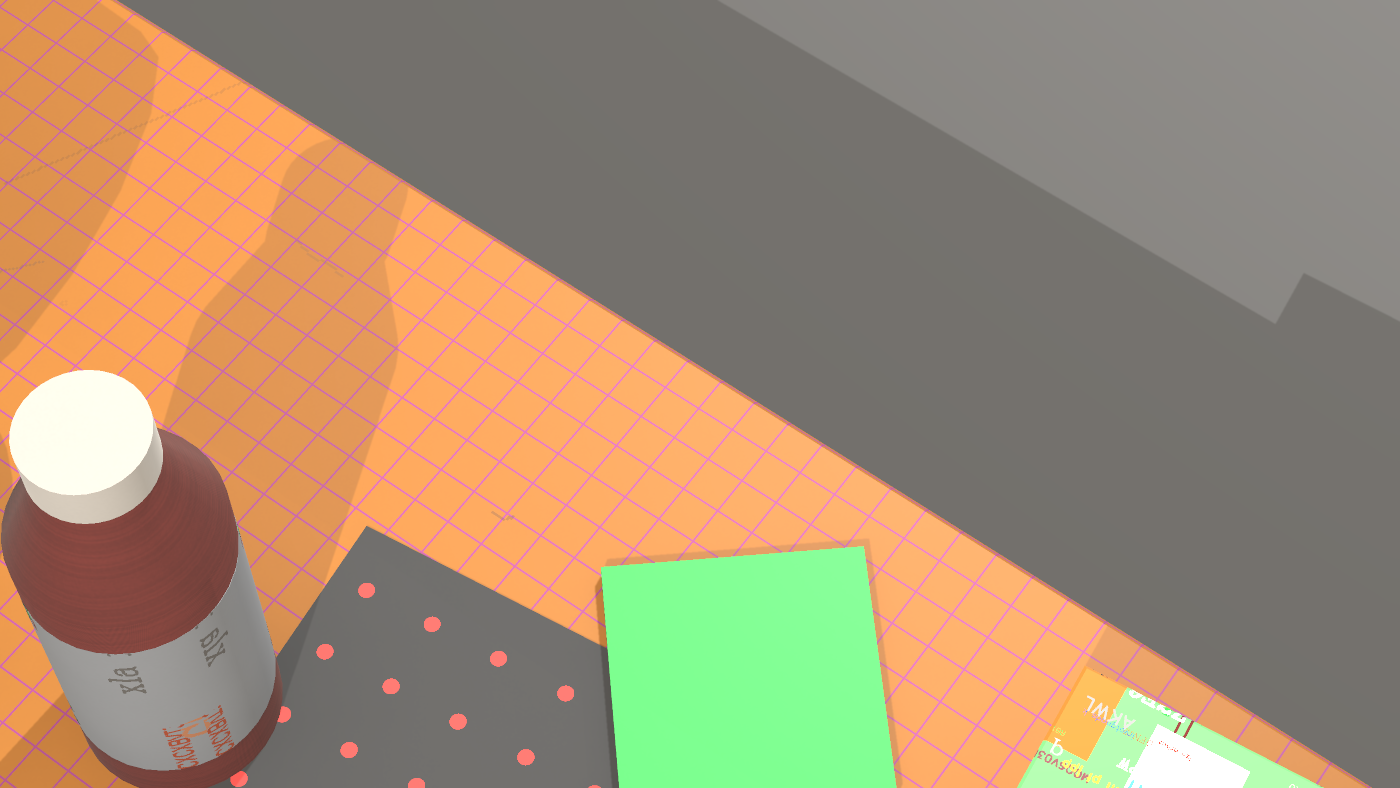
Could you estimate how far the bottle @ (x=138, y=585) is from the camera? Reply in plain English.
The range from the camera to the bottle @ (x=138, y=585) is 24.0 in.
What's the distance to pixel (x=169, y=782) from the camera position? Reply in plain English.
Pixel (x=169, y=782) sits 27.2 in from the camera.
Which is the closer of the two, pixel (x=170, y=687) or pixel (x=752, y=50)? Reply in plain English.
Comparing how far pixel (x=170, y=687) and pixel (x=752, y=50) are from the camera, the nearer is pixel (x=170, y=687).
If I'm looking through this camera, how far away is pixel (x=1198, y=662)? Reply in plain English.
The depth of pixel (x=1198, y=662) is 51.6 in.
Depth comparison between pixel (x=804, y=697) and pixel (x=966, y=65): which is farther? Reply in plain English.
Measured from the camera, the farther of pixel (x=804, y=697) and pixel (x=966, y=65) is pixel (x=966, y=65).
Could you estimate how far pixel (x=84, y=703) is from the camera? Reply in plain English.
The picture puts pixel (x=84, y=703) at a depth of 26.0 in.
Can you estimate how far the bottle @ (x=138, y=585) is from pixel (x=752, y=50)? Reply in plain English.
The 3D distance between pixel (x=752, y=50) and the bottle @ (x=138, y=585) comes to 23.3 in.
